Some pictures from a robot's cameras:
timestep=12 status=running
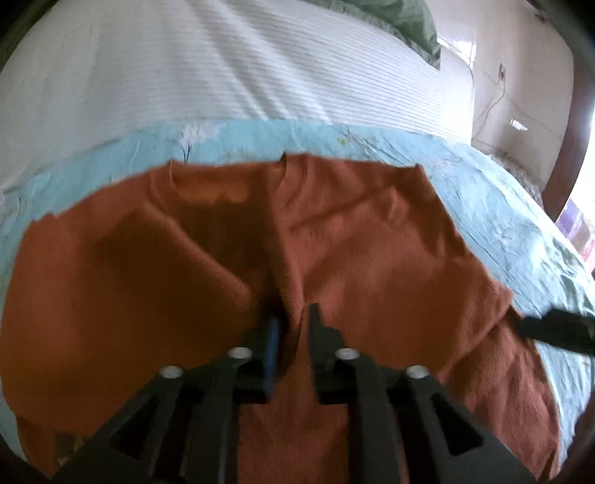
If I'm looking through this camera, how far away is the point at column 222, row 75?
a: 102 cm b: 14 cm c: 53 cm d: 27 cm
d
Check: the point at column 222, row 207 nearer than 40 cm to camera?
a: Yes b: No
a
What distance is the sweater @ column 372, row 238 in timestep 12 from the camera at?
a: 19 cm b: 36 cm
a
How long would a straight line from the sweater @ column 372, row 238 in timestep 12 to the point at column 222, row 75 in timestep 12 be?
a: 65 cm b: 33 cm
b
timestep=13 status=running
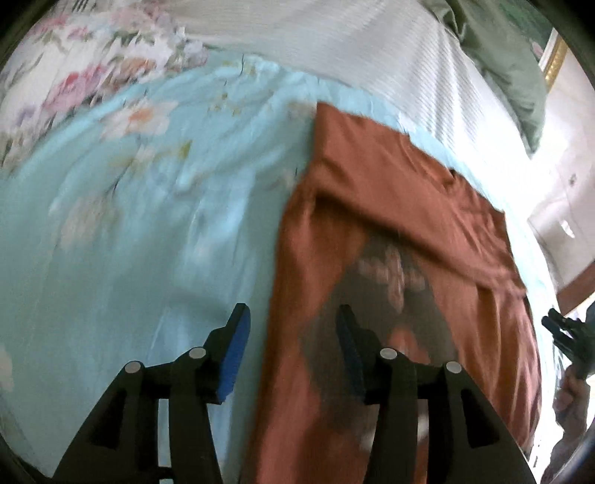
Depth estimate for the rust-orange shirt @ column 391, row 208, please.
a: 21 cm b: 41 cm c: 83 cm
a
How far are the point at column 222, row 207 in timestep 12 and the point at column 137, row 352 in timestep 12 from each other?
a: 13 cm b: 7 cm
a
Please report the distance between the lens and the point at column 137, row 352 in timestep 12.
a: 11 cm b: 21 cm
a
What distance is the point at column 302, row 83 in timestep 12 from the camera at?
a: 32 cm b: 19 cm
a
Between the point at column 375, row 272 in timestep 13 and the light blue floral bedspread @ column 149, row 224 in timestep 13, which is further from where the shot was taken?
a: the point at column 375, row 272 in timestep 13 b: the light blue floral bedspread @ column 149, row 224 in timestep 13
a
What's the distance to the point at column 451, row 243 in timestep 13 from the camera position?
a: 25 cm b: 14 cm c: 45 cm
a
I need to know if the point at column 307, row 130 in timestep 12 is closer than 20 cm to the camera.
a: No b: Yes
a
